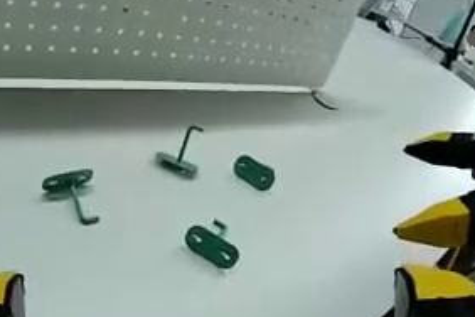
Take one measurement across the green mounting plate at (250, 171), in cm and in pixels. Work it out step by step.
True size ≈ 4.5 cm
Edge pixels: (234, 162), (273, 183)
Size in pixels = √((273 − 234)² + (183 − 162)²) = 44 px
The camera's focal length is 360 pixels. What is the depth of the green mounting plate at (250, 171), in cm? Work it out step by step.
Distance from the camera = focal length × true size ÷ size in pixels = 360 × 4.5 ÷ 44 = 36.8 cm
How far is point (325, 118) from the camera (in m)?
0.560
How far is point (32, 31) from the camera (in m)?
0.344
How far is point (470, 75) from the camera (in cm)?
250.6
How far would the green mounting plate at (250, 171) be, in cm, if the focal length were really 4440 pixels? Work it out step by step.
Distance from the camera = focal length × true size ÷ size in pixels = 4440 × 4.5 ÷ 44 = 454.1 cm
